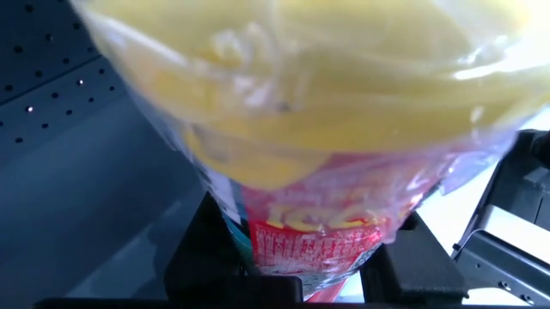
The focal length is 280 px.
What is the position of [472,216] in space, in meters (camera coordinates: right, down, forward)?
(0.244, 0.073, 0.341)

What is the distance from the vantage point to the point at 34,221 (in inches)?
9.25

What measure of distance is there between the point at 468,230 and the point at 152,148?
1.226 feet

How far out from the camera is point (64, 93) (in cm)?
26.9

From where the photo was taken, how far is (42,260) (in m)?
0.218

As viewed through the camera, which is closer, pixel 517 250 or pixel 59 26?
pixel 59 26

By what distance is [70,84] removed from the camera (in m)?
0.268

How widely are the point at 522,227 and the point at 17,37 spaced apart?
52.5 cm

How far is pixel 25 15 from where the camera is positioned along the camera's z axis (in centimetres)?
21.5

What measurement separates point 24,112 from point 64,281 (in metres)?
0.156

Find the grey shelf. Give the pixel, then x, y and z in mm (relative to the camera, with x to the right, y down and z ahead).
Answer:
(94, 205), at (-160, 42, 247)

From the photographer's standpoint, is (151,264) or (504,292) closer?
(151,264)

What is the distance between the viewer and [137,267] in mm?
222

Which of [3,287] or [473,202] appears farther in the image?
[473,202]

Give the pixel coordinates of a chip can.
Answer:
(335,205)

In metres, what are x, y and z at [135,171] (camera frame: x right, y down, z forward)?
(-0.135, 0.013, 0.269)

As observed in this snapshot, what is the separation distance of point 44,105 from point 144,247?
168 mm

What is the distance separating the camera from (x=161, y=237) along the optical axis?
0.779ft

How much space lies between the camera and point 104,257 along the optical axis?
223 mm
